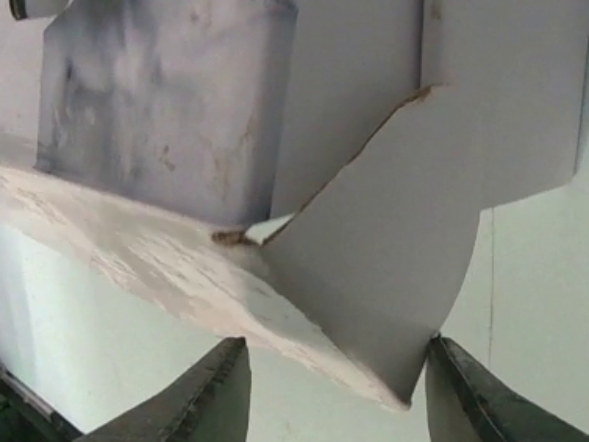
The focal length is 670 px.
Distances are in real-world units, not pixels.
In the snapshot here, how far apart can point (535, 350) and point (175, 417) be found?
0.416 feet

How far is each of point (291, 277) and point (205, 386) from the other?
0.88 inches

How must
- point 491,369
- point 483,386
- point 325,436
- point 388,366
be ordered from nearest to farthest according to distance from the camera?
point 483,386 → point 388,366 → point 491,369 → point 325,436

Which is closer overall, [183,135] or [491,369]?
[183,135]

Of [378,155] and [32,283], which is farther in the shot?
[32,283]

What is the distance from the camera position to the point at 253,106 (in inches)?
4.20

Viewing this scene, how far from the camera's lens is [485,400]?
0.322ft

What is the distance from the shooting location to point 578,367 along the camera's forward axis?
177mm

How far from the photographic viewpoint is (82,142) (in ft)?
0.478

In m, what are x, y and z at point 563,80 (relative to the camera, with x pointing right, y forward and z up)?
(0.064, 0.157, 0.033)

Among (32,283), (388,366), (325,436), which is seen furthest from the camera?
(32,283)

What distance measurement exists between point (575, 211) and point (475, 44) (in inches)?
2.58

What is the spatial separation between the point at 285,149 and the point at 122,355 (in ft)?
1.068

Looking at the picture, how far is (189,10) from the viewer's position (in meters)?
0.119

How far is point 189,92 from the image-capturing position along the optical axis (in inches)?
4.65

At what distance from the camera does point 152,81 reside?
127mm

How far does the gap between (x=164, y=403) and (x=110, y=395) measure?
35.1 centimetres

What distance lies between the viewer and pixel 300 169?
0.359ft

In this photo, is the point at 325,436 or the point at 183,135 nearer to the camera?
the point at 183,135

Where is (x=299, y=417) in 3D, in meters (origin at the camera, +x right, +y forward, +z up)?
(0.002, 0.279, -0.083)

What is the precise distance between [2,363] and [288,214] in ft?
1.852

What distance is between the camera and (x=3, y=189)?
20.4 cm

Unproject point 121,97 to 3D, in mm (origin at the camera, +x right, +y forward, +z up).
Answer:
(-33, 135, 24)
